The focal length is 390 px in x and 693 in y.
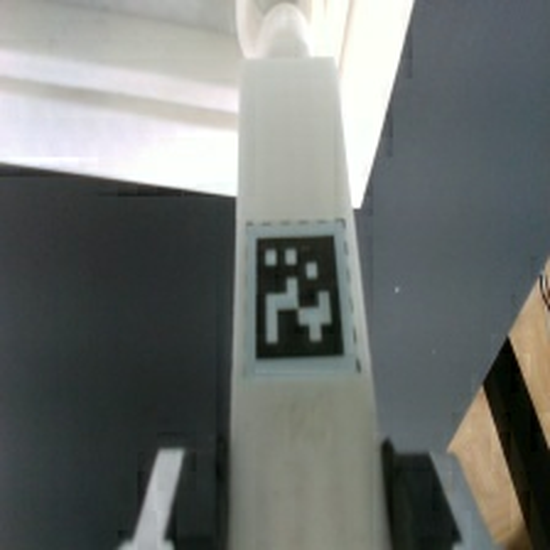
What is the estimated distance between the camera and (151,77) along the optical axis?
0.157 meters

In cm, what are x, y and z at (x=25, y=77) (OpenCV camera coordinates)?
(-9.9, -4.2, 15.1)

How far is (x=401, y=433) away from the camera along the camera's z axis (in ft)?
1.120

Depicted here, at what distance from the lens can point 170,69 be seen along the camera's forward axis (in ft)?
0.527

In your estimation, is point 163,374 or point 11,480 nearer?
point 163,374

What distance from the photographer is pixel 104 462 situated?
12.47 inches

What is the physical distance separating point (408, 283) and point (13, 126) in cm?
22.5

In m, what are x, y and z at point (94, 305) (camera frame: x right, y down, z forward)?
(-0.115, 0.012, 0.243)

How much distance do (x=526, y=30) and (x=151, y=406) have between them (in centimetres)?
27.1

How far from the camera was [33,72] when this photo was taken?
0.151 meters

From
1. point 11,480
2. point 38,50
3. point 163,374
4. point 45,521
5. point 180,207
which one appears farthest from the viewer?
point 45,521

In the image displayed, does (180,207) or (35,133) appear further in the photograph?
(180,207)

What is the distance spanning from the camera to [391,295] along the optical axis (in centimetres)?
26.6

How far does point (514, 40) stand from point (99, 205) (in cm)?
22.1

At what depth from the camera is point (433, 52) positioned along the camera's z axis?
0.635ft

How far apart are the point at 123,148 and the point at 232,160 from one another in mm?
46

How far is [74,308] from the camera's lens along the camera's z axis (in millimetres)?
242

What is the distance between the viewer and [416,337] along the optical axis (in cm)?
28.7

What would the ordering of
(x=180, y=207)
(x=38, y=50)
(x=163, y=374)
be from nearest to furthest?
(x=38, y=50) < (x=180, y=207) < (x=163, y=374)

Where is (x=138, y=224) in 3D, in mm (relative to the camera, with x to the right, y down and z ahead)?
(-79, -15, 220)

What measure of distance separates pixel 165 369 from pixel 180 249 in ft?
0.226
